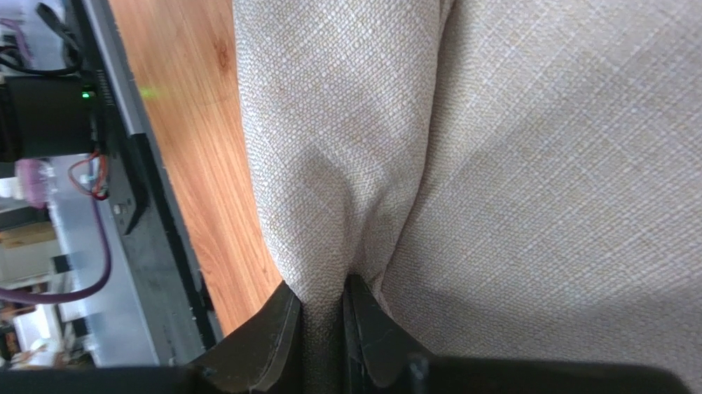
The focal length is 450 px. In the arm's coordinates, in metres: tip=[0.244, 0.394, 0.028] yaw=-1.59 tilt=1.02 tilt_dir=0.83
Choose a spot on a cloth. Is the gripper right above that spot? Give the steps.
Cloth: pixel (511, 131)
Where the gripper would land: (355, 270)
Error right in the picture ≈ 0.053 m
Error up in the picture ≈ 0.051 m
Picture right, in the arm's axes = (cos(yaw), sin(yaw)) = (cos(-1.59), sin(-1.59)) = (-0.019, -1.000)
Picture up, in the arm's axes = (-sin(yaw), cos(yaw)) = (1.000, -0.019)
Move = error right × picture right + error up × picture up = 0.053 × (-0.019, -1.000) + 0.051 × (1.000, -0.019) = (0.050, -0.054) m
Target = tip + move = (0.244, 0.394) + (0.050, -0.054) = (0.294, 0.340) m
Distance to move = √(0.050² + (-0.054)²) = 0.074 m
Lined up (within 0.02 m)? 0.074 ≥ 0.02, so no
